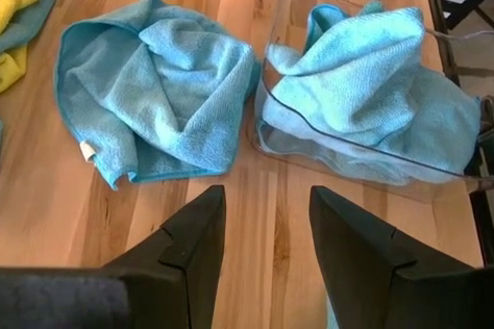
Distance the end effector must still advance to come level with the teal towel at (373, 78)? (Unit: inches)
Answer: ~6.5 in
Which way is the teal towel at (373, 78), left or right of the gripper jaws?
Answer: right
